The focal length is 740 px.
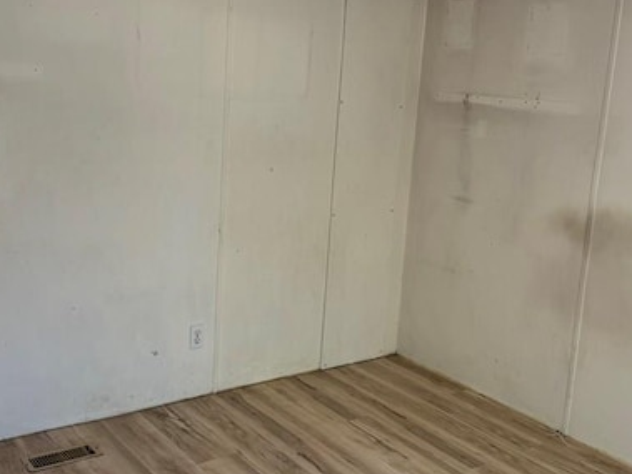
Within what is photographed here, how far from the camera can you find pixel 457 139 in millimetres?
3823

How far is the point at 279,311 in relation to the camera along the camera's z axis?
382cm

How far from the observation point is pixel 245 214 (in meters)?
3.57

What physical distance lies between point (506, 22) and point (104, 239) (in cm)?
214

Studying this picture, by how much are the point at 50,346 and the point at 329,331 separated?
59.4 inches

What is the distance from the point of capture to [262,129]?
3531 mm

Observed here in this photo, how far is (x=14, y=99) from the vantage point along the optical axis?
2.83 meters

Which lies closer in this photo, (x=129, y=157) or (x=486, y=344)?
(x=129, y=157)

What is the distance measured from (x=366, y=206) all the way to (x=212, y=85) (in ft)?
3.77

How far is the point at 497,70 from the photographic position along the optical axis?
359 cm

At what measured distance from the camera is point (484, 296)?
3751 millimetres

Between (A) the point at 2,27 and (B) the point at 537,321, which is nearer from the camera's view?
(A) the point at 2,27

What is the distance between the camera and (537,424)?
11.5 feet

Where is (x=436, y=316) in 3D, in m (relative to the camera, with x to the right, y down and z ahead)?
(0.66, 0.43, 4.05)

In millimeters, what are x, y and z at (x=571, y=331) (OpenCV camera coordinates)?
(1164, 428, 3359)

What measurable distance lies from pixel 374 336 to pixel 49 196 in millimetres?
2030

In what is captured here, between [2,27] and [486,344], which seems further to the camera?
[486,344]

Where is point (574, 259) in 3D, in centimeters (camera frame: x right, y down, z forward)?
(117, 10, 332)

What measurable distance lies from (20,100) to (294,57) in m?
1.31

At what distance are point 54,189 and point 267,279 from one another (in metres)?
1.18

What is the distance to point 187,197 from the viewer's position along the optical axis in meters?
3.36
